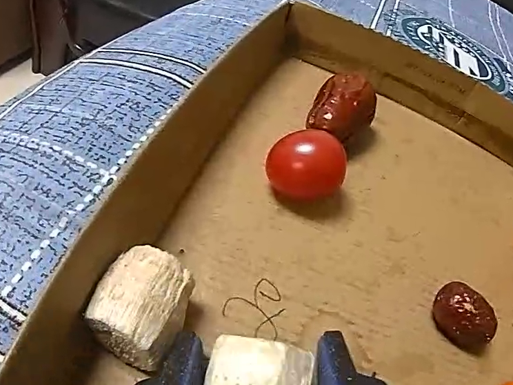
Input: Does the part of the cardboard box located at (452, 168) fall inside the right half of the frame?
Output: yes
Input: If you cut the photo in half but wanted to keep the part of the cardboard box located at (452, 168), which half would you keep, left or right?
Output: right
